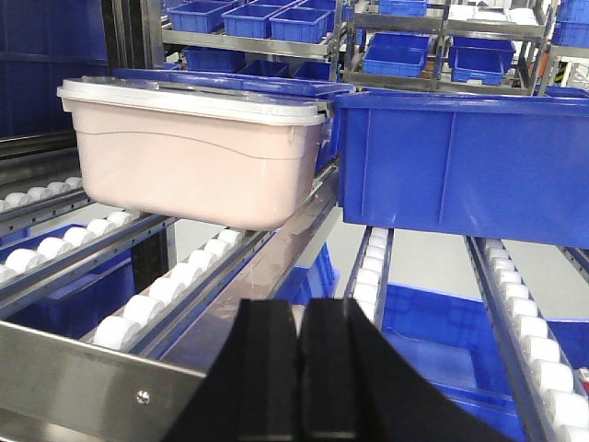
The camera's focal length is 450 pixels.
Say whether the bin @ column 193, row 153 sits closer to the lens than the point at column 320, row 325 does. Write 1 for yes and 0 for no.
Answer:
0
Can you tell me whether the point at column 356, row 173 or the point at column 265, row 354 is closer to the camera?
Answer:
point at column 265, row 354
Now find how far the point at column 505, row 194 is from the bin @ column 193, row 153. Measure in m. Number only.
Answer:
0.376
What distance separates the point at column 330, row 407 from the camera? Measure in m. Number only.
Answer:
0.079
What's the z-distance of the point at column 178, row 108 from the camera? Measure in m. Number only.
Answer:
0.479
Checking: how far is the point at column 505, row 194 from my camera right now? Measure in m. Number only.
Answer:
0.558
Distance of the point at column 356, row 173 relative to the point at column 178, row 108? Measure in m. Number only.
Answer:
0.239
